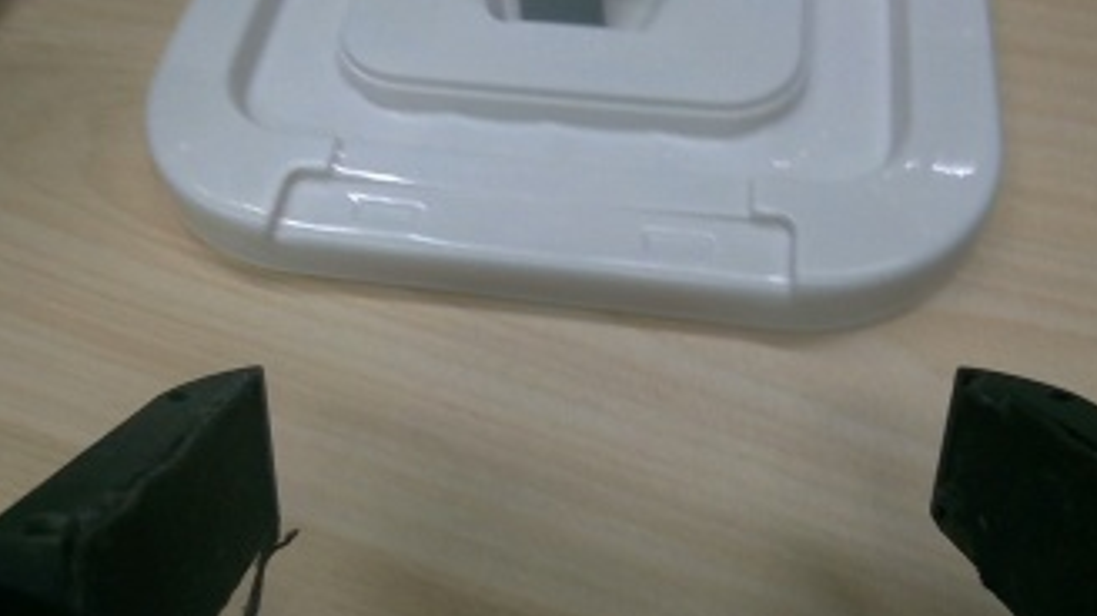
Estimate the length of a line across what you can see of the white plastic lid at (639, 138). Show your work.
True size: about 16.0 cm
Edge pixels: (148, 138), (998, 138)
Apparent size = 998 - 148 = 850 px
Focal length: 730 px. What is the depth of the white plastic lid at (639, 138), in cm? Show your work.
Distance = focal length * true size / apparent size = 730 * 16.0 / 850 = 13.7 cm
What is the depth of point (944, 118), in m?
0.134
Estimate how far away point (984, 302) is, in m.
0.132
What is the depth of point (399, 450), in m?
0.125
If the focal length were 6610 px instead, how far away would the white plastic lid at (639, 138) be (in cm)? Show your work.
Distance = focal length * true size / apparent size = 6610 * 16.0 / 850 = 124.4 cm
